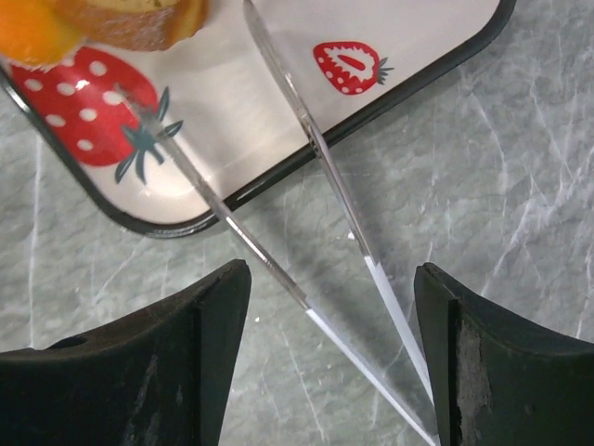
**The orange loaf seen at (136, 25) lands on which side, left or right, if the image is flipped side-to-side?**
right

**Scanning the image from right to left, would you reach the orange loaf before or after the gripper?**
after

